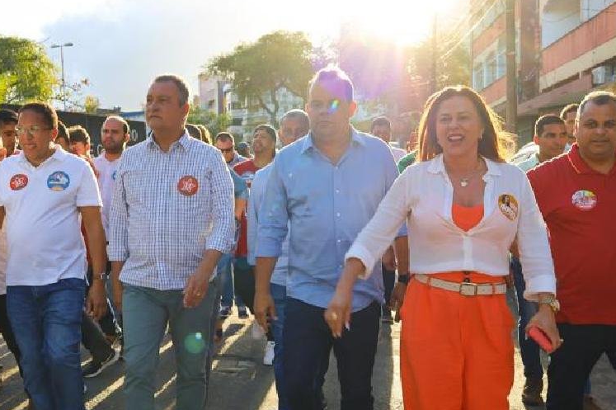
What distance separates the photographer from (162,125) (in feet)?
12.0

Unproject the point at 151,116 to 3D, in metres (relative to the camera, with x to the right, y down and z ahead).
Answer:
(-0.83, -0.46, 3.64)

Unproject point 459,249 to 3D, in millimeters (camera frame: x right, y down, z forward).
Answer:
(611, 182, 2859)

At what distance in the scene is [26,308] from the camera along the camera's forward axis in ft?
12.4

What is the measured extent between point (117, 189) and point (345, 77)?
1.38 m

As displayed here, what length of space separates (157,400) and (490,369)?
2932mm

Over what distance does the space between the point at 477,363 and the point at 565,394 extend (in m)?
0.94

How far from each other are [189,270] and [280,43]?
63.0 meters

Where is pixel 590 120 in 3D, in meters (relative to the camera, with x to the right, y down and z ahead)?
(1.38, -0.41, 3.53)

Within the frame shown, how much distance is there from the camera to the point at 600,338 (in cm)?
343

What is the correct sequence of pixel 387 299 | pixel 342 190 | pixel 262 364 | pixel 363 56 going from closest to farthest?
pixel 342 190 → pixel 262 364 → pixel 387 299 → pixel 363 56

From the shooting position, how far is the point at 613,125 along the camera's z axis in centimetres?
349

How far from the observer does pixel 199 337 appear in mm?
3728

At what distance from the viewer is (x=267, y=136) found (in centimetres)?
684

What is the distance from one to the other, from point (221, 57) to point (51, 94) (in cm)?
2572

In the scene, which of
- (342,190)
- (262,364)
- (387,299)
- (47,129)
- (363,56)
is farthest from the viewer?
(363,56)

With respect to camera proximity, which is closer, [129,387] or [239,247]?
[129,387]

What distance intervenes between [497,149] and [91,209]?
2.27m

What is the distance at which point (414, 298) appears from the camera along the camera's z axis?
9.63 feet

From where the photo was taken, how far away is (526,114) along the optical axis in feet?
83.7

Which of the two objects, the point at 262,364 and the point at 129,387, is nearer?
the point at 129,387

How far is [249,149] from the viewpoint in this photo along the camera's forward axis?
1467 cm

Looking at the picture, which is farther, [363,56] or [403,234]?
[363,56]
